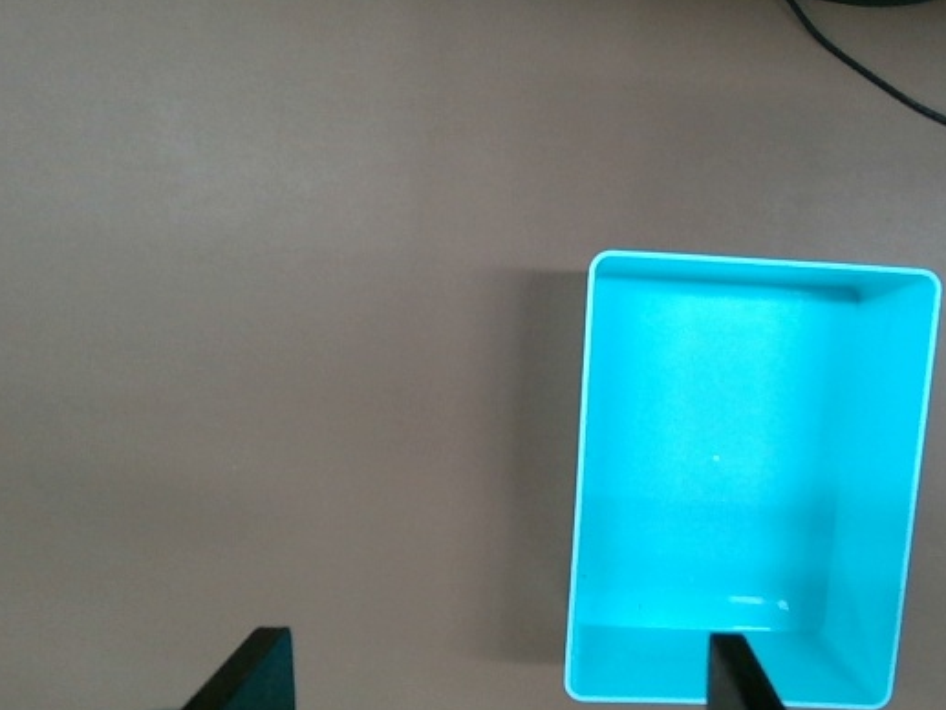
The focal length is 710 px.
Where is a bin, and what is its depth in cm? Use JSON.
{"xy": [879, 496], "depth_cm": 52.8}
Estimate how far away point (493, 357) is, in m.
0.58
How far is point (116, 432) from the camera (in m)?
0.57
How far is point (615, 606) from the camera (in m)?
0.60
